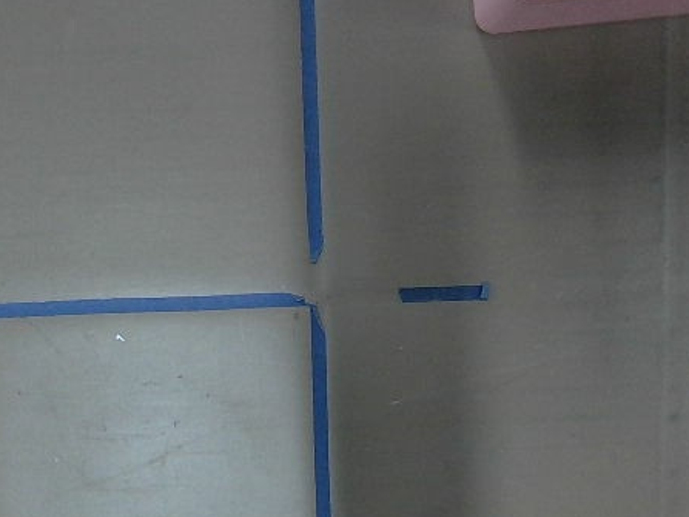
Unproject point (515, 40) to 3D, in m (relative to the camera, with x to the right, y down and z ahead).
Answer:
(0.113, -0.144, 0.492)

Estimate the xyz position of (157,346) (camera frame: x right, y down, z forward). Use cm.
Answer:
(-12.8, 6.0, 48.3)

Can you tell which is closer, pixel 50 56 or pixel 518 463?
pixel 50 56

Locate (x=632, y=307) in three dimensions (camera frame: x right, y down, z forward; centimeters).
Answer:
(19.7, 3.4, 50.4)

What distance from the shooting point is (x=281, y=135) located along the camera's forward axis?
0.483 metres

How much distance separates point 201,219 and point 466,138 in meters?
0.187

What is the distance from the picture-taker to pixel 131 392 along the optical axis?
0.483 meters

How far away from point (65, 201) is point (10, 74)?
0.298 feet

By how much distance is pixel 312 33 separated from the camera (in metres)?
0.483

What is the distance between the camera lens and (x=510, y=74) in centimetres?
49.2

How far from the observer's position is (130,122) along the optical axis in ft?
1.563

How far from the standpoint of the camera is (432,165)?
49.1cm

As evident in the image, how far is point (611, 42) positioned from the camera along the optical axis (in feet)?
1.627

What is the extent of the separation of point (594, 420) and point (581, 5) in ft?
0.891

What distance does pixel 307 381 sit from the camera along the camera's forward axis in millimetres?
491

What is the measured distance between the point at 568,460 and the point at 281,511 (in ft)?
0.668

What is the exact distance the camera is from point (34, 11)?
0.469 m

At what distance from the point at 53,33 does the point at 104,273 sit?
6.41 inches
